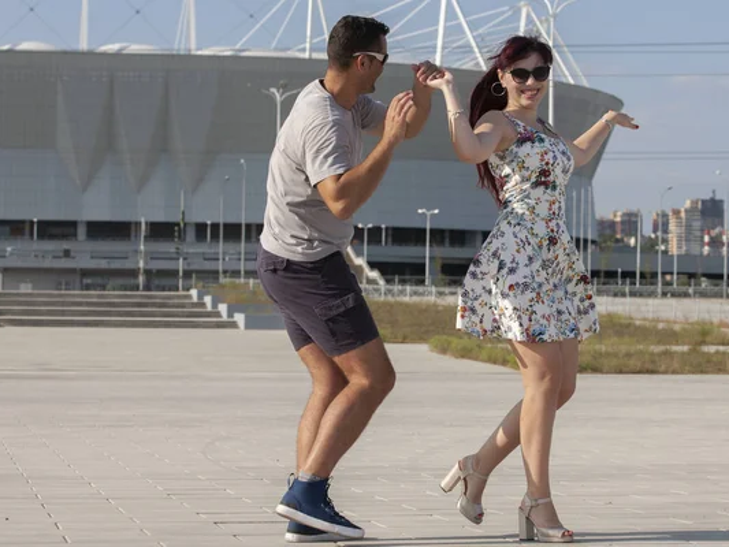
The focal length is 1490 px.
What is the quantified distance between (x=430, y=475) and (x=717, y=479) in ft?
4.92

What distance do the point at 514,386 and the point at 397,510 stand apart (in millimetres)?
9832

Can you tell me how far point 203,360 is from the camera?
2202cm

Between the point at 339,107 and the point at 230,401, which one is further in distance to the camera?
the point at 230,401

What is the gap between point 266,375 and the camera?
18149mm

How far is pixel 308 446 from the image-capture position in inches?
227

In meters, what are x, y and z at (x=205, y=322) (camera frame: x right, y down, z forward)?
(-4.30, 1.32, 40.35)

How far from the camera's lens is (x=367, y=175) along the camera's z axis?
204 inches

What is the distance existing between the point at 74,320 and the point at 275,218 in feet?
116

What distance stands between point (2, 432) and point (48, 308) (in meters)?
32.4

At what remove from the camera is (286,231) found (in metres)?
5.60

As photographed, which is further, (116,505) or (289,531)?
(116,505)

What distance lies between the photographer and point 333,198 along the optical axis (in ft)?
17.3

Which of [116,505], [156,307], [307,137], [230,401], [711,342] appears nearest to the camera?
[307,137]

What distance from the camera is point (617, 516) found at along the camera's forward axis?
6.28 metres

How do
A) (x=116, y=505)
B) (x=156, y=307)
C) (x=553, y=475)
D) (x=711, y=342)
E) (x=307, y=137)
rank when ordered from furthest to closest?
(x=156, y=307)
(x=711, y=342)
(x=553, y=475)
(x=116, y=505)
(x=307, y=137)

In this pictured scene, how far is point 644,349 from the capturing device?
895 inches

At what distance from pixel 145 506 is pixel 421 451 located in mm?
2997

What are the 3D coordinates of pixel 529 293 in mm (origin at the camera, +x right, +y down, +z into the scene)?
(626, 75, 5637)

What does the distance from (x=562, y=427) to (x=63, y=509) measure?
534 centimetres

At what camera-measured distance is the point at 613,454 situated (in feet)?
29.7

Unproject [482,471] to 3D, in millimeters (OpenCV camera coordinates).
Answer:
(468, 786, 5921)
